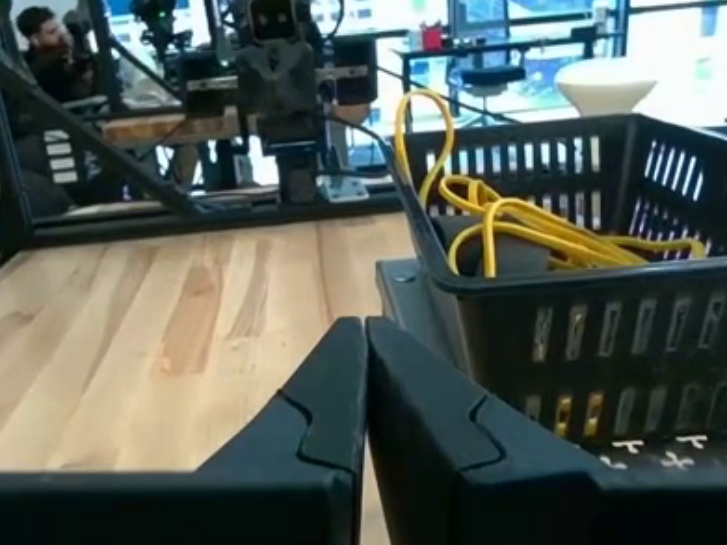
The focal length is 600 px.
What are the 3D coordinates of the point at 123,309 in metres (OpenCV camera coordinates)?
(-0.228, 0.035, 0.562)

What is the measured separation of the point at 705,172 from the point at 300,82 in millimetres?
393

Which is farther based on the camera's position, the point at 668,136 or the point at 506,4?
the point at 506,4

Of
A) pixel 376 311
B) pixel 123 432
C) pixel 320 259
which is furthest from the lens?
pixel 320 259

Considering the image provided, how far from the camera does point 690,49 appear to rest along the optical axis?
361.5cm

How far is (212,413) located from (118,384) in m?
0.09

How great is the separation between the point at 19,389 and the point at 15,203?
34.1 cm

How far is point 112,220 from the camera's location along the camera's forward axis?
777mm

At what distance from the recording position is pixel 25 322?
0.54m

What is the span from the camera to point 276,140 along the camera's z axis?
0.70 metres

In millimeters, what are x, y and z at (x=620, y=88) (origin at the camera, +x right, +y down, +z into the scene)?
(231, -167, 560)

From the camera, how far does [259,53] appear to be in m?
0.54

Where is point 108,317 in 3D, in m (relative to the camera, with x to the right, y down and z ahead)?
(-0.237, 0.041, 0.547)

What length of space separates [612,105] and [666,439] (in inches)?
19.10

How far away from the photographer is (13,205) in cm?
69.3

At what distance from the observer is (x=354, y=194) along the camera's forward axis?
0.77 m

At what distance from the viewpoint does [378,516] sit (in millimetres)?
333

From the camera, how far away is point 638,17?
3596 millimetres

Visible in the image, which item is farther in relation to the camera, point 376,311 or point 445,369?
point 376,311

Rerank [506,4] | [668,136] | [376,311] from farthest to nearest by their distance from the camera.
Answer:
[506,4] > [376,311] > [668,136]

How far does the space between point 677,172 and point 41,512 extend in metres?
0.25

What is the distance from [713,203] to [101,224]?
0.71 meters

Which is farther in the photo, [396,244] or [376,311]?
[396,244]
